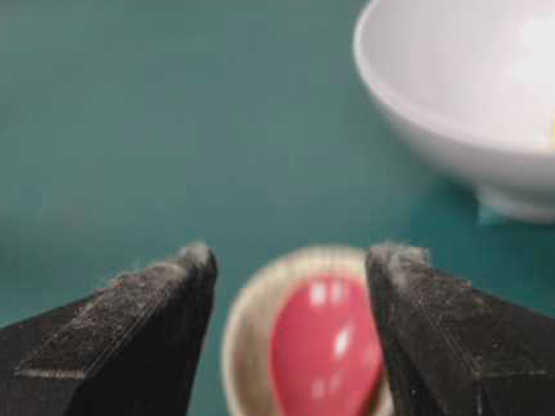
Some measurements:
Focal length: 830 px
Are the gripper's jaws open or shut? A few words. open, held apart
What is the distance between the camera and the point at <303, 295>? 0.283 m
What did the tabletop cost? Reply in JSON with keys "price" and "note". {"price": null, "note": "can't tell from the photo"}
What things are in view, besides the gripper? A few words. white bowl, shiny red object, round pale item
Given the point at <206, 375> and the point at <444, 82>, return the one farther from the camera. the point at <444, 82>
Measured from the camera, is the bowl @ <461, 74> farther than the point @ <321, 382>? yes
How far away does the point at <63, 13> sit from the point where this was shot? 0.530 m
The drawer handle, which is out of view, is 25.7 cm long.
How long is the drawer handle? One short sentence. The drawer handle is 25.7 cm long.
